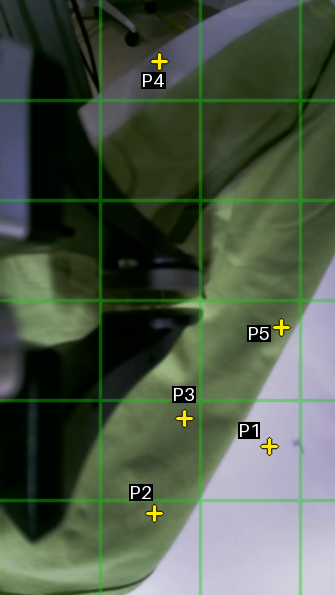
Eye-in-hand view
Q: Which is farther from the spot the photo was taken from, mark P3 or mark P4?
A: Mark P4
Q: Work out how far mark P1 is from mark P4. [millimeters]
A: Around 314 millimeters
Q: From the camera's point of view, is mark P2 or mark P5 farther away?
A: Mark P5
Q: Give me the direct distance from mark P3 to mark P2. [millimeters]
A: Around 47 millimeters
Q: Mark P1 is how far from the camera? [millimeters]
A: Around 141 millimeters
